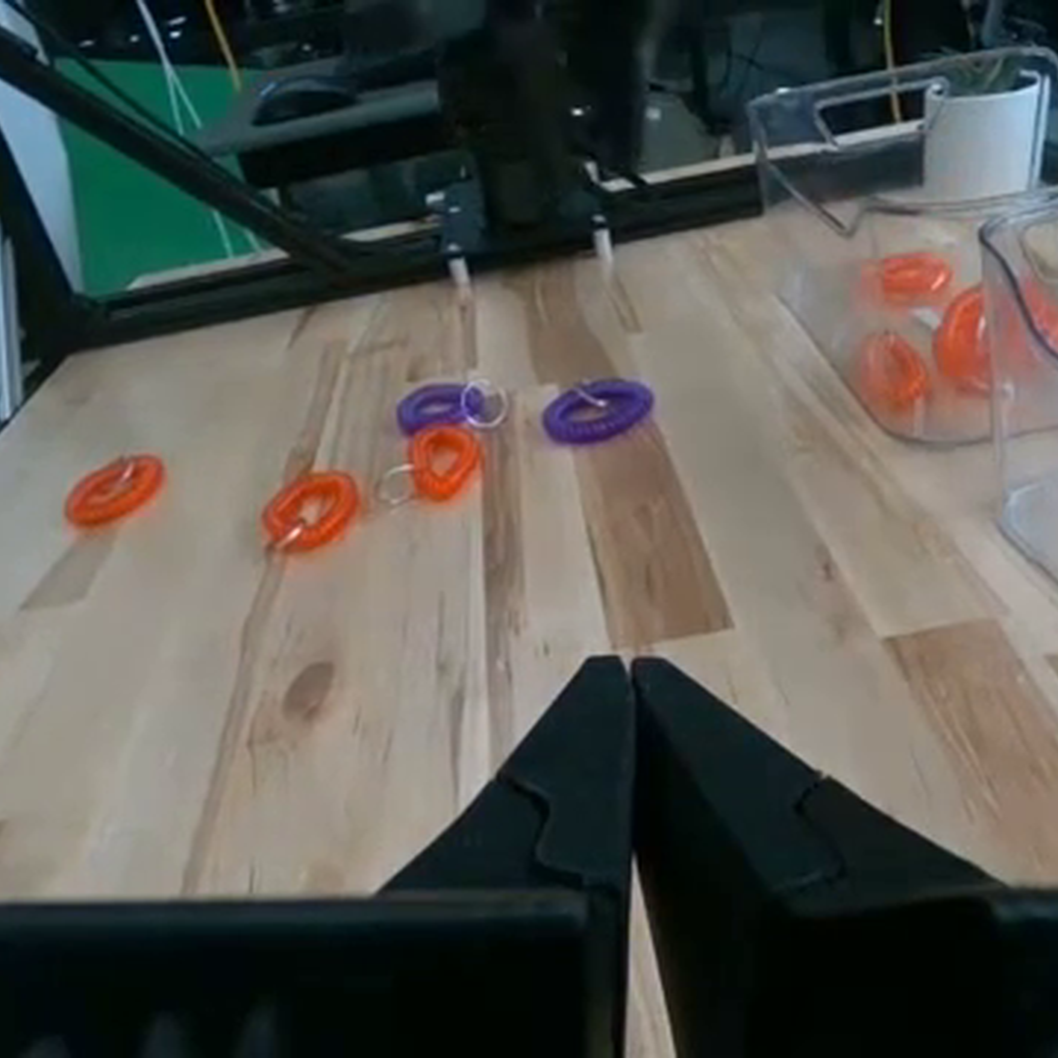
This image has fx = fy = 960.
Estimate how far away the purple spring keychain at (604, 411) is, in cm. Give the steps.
Actual size ≈ 5.5 cm
Endpoints: (545, 411), (648, 411)
Apparent size = 648 − 545 = 103 px
Distance from the camera = focal length × actual size / apparent size = 960 × 5.5 / 103 = 51.3 cm
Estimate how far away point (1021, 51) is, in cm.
60.1
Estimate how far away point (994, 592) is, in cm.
32.8
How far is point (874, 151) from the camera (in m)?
0.656
